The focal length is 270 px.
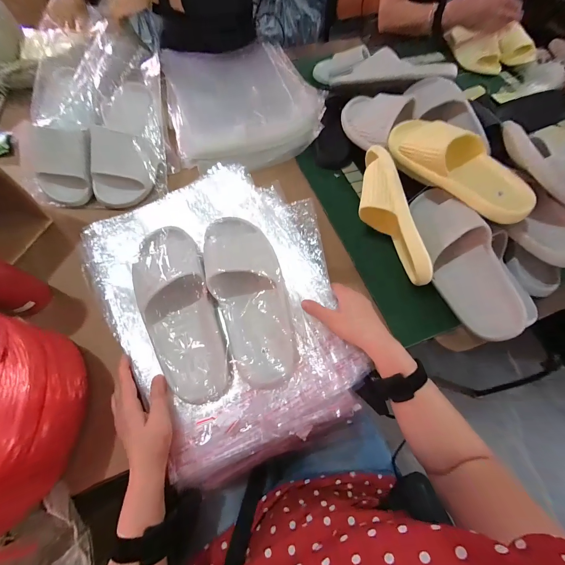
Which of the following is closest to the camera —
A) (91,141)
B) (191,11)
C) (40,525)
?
(40,525)

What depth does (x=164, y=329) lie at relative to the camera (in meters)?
0.381

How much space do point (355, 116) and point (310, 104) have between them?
141 mm

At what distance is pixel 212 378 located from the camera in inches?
14.87

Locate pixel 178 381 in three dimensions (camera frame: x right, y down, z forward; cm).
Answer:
(-14.3, 13.6, 36.7)

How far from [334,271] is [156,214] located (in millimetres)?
361

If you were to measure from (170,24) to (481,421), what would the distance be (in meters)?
1.865

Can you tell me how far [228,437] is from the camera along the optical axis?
36.6 cm

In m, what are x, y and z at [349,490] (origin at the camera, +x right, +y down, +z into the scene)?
(0.109, 0.339, 0.435)

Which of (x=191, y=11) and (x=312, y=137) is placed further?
(x=191, y=11)

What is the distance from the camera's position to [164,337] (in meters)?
0.381

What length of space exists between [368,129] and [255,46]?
0.560m

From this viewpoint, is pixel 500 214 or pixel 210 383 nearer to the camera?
pixel 210 383

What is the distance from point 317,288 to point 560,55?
131.1 cm

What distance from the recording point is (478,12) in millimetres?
834

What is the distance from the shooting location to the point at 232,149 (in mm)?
652

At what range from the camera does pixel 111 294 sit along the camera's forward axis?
0.439 meters

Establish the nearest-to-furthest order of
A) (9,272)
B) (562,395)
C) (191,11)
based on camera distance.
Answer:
(9,272) < (191,11) < (562,395)

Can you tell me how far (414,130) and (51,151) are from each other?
0.751 metres

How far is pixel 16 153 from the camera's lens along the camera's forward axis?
2.034 ft

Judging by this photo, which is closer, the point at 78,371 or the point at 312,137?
the point at 78,371

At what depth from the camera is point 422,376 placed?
379mm

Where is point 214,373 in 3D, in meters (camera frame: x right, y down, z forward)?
(-0.096, 0.130, 0.380)
